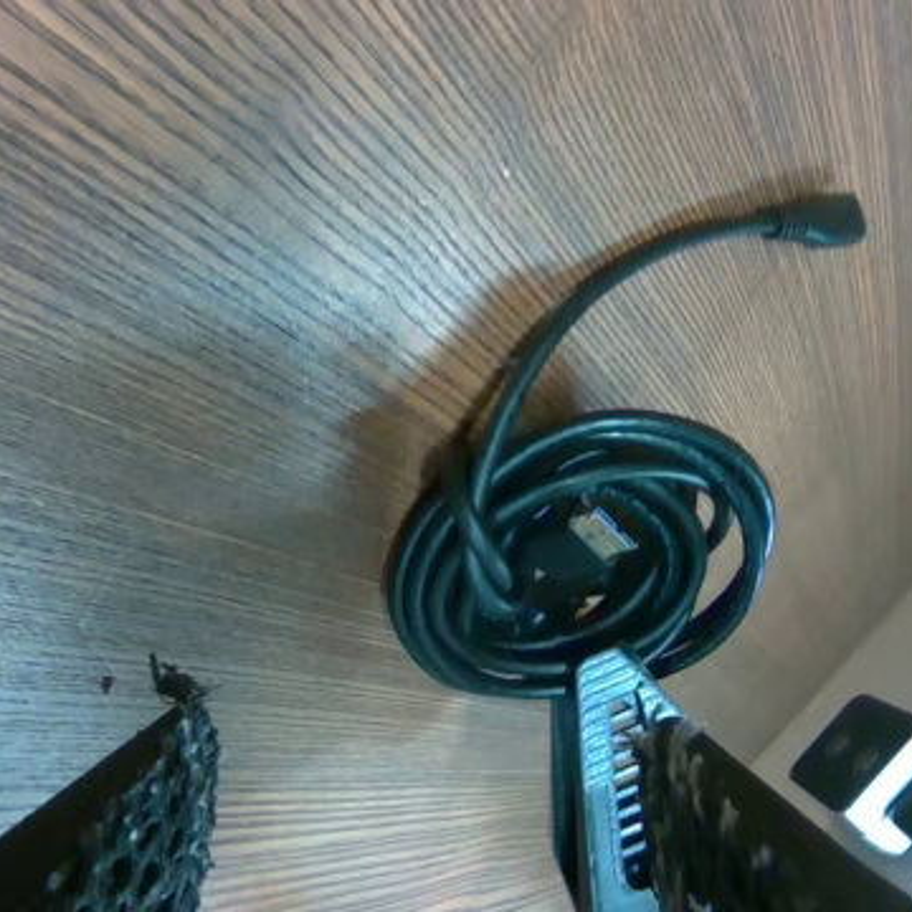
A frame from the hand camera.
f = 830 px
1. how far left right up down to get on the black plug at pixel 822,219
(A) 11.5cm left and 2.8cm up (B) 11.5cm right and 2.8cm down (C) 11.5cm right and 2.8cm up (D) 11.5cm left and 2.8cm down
C
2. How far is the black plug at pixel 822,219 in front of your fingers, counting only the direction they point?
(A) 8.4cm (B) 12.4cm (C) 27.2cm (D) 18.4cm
D
